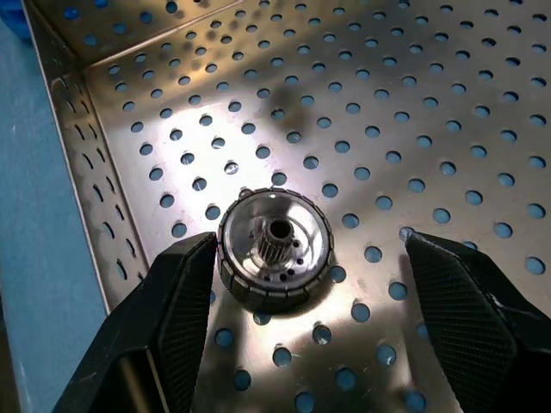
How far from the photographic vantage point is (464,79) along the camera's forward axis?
0.480 ft

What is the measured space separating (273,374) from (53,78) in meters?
0.135

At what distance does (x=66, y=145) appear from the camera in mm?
111

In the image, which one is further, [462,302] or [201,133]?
[201,133]

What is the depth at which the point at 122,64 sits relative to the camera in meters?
0.170

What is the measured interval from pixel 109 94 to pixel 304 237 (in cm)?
12.3

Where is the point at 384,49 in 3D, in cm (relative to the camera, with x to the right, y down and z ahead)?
(5.3, -7.5, 15.9)

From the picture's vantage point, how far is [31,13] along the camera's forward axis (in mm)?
142

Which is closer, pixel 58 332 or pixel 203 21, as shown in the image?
pixel 58 332

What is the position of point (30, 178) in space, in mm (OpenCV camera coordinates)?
(-102, -12, 140)

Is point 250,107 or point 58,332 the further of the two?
point 250,107

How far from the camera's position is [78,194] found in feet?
0.336

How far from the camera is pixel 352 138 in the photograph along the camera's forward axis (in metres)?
0.139

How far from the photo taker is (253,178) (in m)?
0.137

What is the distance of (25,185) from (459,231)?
172 millimetres

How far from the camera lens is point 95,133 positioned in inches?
5.64

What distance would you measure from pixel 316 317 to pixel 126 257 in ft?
0.219

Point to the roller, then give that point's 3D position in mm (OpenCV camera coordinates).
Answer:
[276, 249], at (1, 12, 99)
